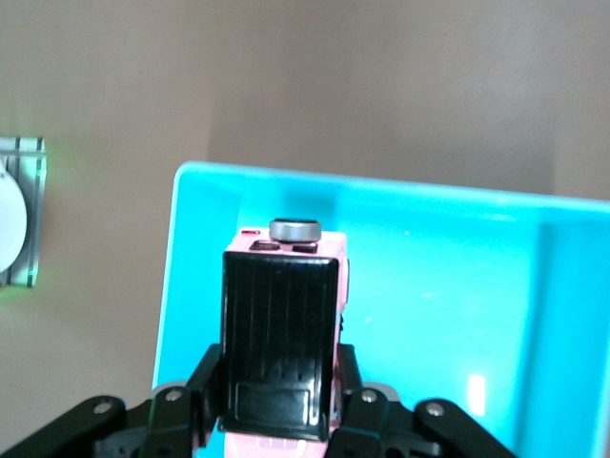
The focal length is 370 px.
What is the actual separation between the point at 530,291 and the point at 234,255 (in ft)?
0.950

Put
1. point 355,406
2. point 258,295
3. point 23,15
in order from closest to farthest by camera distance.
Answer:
point 355,406 → point 258,295 → point 23,15

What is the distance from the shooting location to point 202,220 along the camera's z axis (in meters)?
0.333

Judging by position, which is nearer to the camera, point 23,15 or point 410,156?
point 410,156

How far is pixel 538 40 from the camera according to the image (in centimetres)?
31.4

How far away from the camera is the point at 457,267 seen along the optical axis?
0.332 metres

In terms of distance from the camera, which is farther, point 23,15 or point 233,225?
point 23,15

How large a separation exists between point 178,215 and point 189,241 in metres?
0.029

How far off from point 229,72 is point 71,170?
23.7cm

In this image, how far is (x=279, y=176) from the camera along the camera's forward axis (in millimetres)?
283

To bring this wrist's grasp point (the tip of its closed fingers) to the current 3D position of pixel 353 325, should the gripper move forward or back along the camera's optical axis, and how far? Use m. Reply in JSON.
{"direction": "forward", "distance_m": 0.194}

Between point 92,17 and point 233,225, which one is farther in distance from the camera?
point 92,17

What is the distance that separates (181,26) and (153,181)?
0.578ft

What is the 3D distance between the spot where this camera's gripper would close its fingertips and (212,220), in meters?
0.210

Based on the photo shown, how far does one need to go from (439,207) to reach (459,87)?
0.379 ft

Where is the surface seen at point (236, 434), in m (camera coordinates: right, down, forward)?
(-0.027, 0.079, 0.143)

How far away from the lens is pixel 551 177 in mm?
312

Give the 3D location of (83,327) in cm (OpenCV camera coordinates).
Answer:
(-27.6, 12.0, 45.0)

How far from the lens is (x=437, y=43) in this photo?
336 mm

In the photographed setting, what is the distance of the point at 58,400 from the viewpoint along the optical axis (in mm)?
460

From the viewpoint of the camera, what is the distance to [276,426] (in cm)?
13.2

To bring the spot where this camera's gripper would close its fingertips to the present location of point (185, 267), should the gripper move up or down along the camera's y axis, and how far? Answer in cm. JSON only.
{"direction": "up", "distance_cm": 2.8}

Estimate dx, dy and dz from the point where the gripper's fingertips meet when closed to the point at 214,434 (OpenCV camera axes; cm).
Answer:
(-6.9, 11.8, 15.4)

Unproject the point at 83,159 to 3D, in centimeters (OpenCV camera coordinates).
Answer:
(-27.4, -8.6, 44.8)

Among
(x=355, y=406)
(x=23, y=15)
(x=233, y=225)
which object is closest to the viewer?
(x=355, y=406)

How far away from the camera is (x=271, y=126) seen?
1.249 feet

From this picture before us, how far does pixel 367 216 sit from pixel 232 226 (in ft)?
0.455
